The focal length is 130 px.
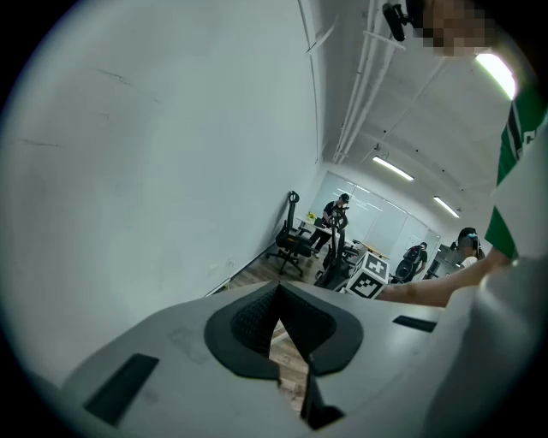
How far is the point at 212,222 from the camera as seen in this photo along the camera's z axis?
64.4 cm

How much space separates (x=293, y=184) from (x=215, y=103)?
5.004 ft

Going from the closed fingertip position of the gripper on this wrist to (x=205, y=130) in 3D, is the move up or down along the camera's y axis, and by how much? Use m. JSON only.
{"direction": "up", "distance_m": 0.361}

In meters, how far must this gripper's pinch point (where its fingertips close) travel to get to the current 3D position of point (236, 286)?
1.311

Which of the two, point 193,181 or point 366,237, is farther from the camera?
point 366,237

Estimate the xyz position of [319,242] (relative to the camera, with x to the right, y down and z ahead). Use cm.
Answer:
(83.5, 47.9, 241.7)

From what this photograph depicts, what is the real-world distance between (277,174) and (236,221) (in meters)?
0.584

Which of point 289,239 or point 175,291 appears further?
point 289,239

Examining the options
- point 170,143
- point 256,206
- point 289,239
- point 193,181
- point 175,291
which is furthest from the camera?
point 289,239

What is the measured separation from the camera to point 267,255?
196.4 centimetres

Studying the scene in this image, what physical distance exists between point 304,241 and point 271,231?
49.4 cm

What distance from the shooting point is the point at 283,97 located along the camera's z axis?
636 mm

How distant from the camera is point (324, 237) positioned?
7.679ft

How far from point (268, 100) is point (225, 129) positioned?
0.329 meters

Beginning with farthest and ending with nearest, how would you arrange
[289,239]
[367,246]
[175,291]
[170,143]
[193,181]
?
[367,246] → [289,239] → [175,291] → [193,181] → [170,143]

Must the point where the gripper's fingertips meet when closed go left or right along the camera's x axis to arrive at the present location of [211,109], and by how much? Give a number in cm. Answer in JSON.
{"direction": "left", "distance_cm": 23.2}

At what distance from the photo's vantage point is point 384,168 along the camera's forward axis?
3295 millimetres

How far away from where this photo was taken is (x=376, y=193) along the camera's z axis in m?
3.457

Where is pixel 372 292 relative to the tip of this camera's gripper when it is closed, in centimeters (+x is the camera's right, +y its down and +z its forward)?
(19.5, 10.6, 10.3)

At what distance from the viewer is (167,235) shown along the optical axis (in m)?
0.410

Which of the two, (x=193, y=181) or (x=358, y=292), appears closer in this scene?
(x=358, y=292)

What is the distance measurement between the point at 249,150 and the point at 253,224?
0.667 metres

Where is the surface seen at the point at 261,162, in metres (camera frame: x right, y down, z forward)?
(-0.100, -0.368, 0.806)

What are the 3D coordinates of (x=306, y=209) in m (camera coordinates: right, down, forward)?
(0.935, -0.282, 4.058)

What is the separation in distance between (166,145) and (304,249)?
5.771ft

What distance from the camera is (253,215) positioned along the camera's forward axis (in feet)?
3.528

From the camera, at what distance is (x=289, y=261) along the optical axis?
75.80 inches
